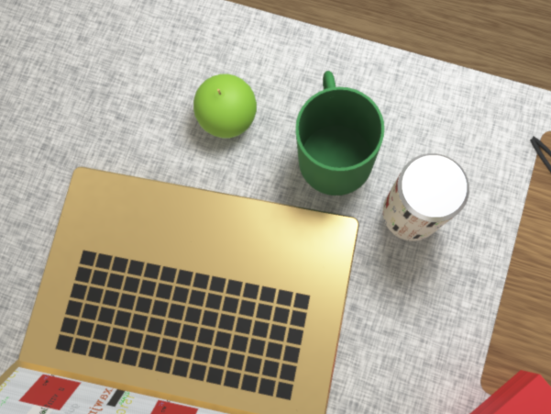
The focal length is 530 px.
**Question:** Checking: how far is the can seen at 425,196 from my camera right now (millimetres)?
**Answer:** 482

**Question:** What depth would a depth sensor at the camera report for the mug seen at 338,138 (millimetres)?
**Answer:** 624

**Question:** How far does the camera sit from the spot at 251,24 (millimetres)?
**Answer:** 669

**Question:** Quick one: depth of the spot at 238,111 (millimetres)?
**Answer:** 582

**Question:** Range to the spot at 5,366 (millimetres)?
**Answer:** 599

**Question:** Straight-line distance, the laptop seen at 166,344 to the can seen at 425,196 (millimetres)?
**Answer:** 316

